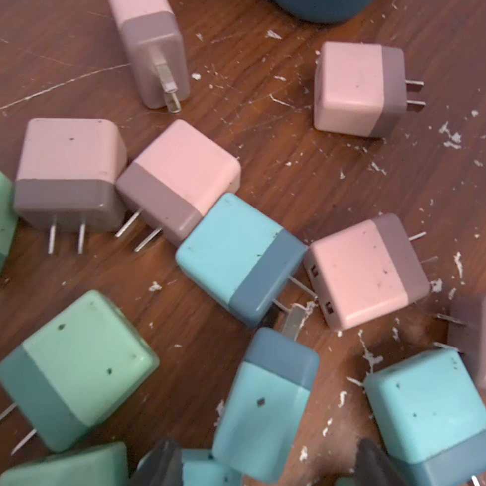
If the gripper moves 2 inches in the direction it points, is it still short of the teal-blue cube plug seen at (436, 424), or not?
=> No
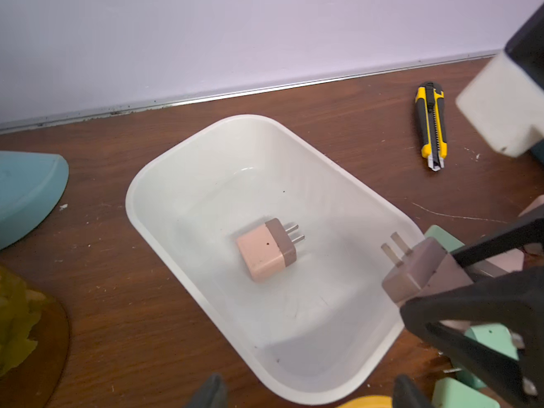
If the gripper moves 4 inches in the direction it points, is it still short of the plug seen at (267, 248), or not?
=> Yes
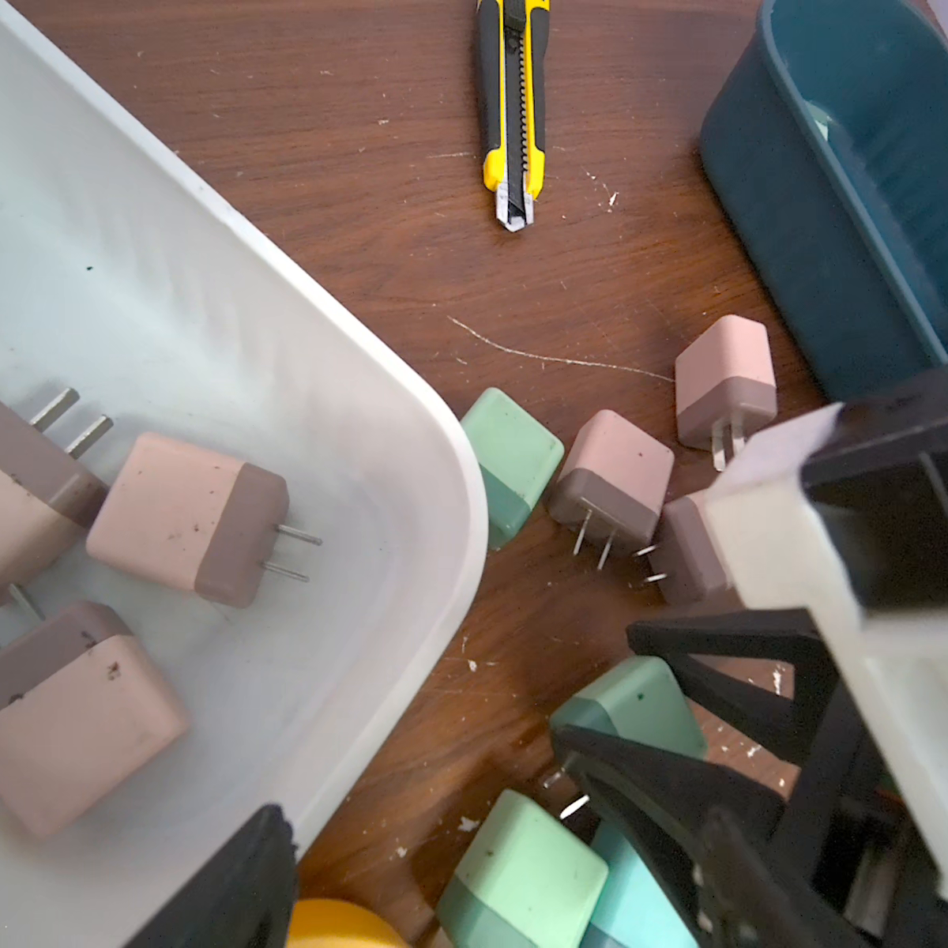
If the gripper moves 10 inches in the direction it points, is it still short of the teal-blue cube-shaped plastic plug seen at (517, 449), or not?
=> No
